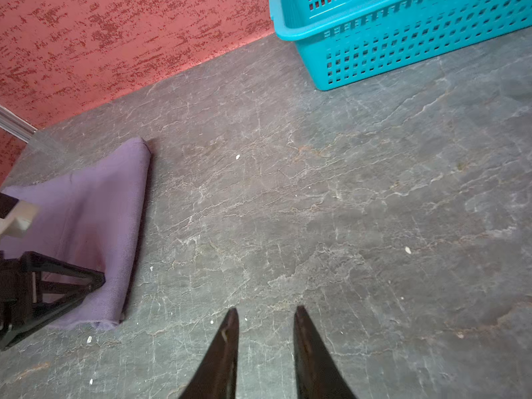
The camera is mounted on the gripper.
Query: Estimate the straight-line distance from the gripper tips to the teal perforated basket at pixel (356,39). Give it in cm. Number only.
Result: 29
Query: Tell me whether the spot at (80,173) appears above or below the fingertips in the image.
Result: above
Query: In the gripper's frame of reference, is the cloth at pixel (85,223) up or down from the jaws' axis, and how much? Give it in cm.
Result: down: 11
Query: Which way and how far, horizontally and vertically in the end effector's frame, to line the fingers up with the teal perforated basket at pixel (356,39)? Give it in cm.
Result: right: 10, up: 12
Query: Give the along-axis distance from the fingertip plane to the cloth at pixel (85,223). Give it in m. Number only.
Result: 0.24
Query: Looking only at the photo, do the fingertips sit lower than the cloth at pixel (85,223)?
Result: yes
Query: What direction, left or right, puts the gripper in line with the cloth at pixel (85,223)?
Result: left
